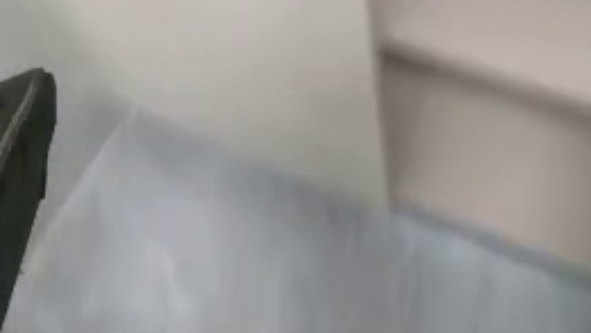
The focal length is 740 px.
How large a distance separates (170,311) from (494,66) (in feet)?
1.89

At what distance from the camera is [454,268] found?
92.9cm

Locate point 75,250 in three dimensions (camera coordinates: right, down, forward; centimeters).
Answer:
(-30.4, 11.6, 104.3)

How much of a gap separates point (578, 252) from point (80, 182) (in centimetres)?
67.4

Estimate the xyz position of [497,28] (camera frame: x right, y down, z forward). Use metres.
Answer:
(0.165, -0.113, 0.599)

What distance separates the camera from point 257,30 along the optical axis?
0.58 meters

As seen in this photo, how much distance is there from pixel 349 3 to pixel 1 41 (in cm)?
43.7

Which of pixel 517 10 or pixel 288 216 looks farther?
pixel 288 216

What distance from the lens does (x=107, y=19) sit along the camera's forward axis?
700 mm

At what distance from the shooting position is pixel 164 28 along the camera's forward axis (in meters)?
0.66

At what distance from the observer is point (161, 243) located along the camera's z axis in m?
1.03

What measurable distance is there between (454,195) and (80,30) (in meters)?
0.44

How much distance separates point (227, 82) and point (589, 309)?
0.50m

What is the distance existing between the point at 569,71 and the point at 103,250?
69.2 cm

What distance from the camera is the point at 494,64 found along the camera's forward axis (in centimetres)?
58.5

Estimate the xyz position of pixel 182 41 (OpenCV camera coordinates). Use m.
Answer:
(-0.101, -0.113, 0.667)

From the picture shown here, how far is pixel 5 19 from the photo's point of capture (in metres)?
0.76

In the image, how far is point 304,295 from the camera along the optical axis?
958 millimetres

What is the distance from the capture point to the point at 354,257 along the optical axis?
96.4 centimetres
